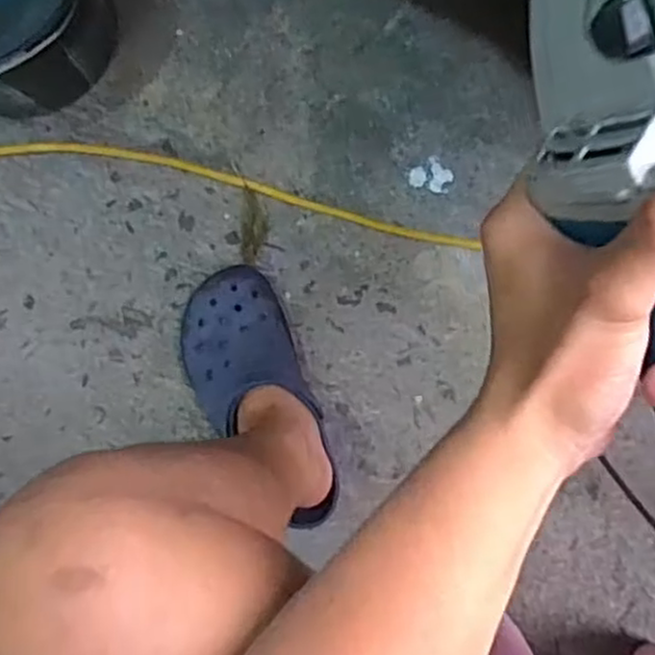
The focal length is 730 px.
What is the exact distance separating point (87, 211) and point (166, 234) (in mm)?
100

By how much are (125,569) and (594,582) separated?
66.1 centimetres

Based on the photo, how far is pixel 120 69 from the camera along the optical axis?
85.6cm

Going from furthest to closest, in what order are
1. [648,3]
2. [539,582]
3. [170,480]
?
1. [539,582]
2. [170,480]
3. [648,3]

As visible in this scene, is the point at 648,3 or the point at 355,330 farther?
the point at 355,330

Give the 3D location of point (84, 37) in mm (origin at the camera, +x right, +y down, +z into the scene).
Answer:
(-257, -306, 738)

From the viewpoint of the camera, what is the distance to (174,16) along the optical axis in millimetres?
848

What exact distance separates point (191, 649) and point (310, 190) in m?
0.616

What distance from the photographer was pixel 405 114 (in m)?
0.853

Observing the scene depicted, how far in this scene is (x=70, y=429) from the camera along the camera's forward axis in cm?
82.1

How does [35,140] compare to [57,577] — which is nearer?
[57,577]

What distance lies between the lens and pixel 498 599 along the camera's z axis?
0.297 meters

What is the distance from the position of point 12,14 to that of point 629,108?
82.6 centimetres

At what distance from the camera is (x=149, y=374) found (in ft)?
2.731

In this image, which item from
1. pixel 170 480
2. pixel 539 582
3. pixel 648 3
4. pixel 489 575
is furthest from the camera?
pixel 539 582

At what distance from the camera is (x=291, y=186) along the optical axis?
85.6cm

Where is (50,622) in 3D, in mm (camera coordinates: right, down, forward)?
(-113, 120, 303)

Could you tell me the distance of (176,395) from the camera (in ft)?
2.729

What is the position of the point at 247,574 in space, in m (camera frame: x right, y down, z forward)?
(-0.038, 0.115, 0.350)

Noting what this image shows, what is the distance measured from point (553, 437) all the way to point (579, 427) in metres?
0.010

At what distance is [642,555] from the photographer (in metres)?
0.834

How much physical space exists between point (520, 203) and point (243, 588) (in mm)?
212
